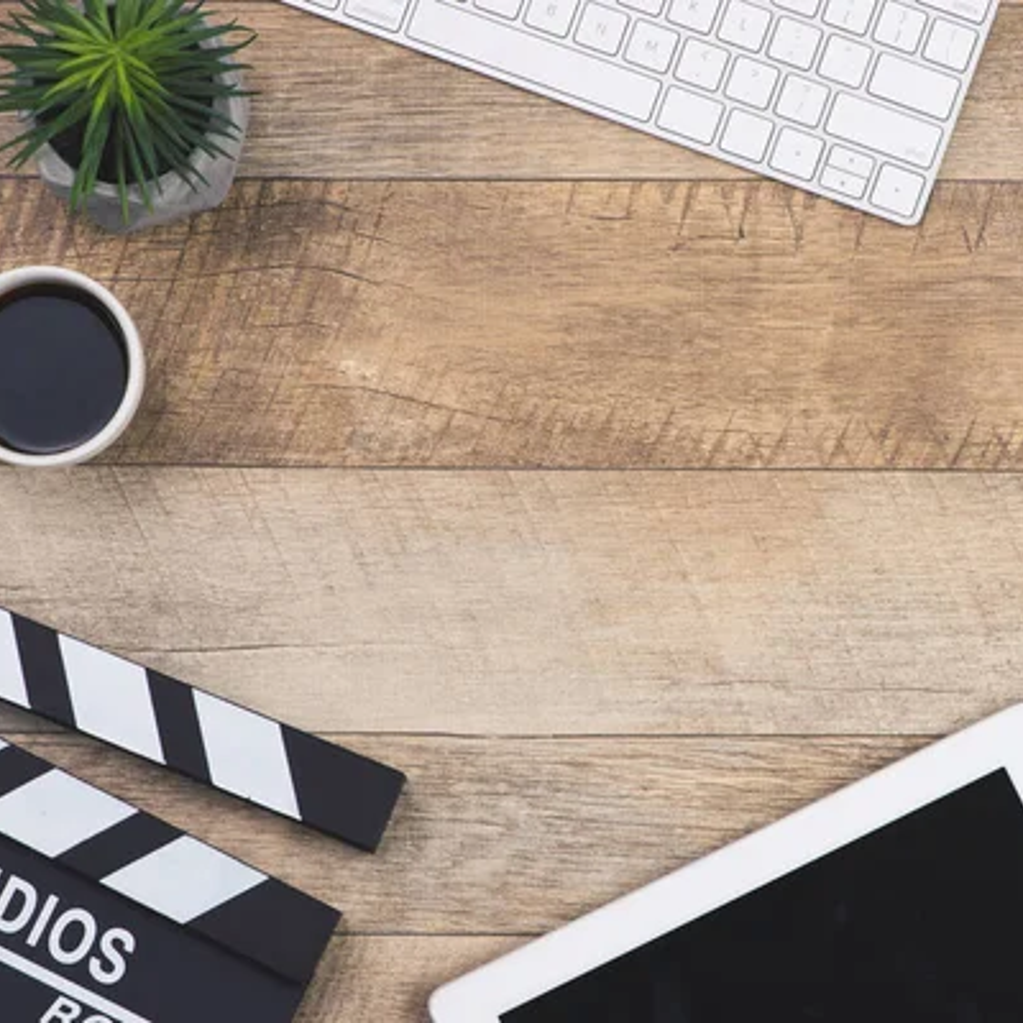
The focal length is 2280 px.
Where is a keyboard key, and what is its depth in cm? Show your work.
Pixel: (883, 131)
Edge pixels: (832, 111), (937, 149)
Size in the image = √((937 − 832)² + (149 − 111)²) = 112 px
Physical size ≈ 3.8 cm
Distance = focal length × physical size / size in the image = 2280 × 3.8 / 112 = 77.4 cm
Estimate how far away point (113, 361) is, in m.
0.76
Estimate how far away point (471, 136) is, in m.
0.79
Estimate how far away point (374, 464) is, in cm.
78.7
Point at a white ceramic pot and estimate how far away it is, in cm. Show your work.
Pixel: (167, 185)
Edge pixels: (67, 200), (241, 149)
Size in the image = √((241 − 67)² + (200 − 149)²) = 181 px
Physical size ≈ 6.1 cm
Distance = focal length × physical size / size in the image = 2280 × 6.1 / 181 = 76.8 cm
